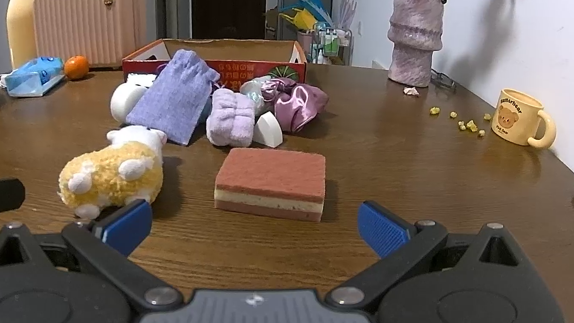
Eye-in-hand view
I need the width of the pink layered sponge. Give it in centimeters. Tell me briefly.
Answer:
Something like 9.9 centimetres.
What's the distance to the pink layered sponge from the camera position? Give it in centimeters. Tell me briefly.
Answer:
Approximately 27.8 centimetres.
